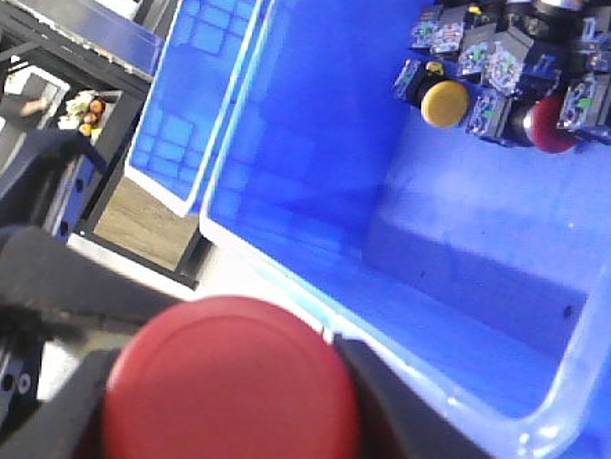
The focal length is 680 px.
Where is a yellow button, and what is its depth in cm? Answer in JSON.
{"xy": [445, 103], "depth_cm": 54.9}
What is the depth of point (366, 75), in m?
0.622
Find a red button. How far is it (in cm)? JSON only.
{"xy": [233, 425], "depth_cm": 9.0}
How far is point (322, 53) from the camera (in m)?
0.607
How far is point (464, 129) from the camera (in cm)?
54.5
